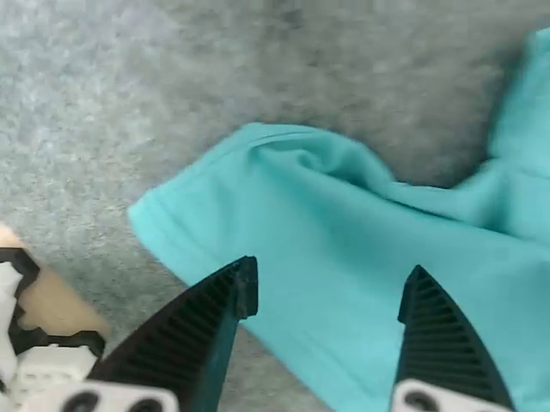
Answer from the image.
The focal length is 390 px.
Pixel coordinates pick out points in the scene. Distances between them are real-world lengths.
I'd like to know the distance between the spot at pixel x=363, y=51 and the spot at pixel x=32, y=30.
around 127 millimetres
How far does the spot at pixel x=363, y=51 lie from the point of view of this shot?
around 149 millimetres
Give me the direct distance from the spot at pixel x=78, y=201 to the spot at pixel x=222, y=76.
around 83 millimetres
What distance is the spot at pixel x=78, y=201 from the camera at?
around 169 millimetres
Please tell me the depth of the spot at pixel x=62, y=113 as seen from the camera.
around 157 millimetres
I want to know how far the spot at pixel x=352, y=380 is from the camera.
around 207 millimetres
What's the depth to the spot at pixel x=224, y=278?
around 120 millimetres
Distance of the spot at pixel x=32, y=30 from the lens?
around 147 millimetres
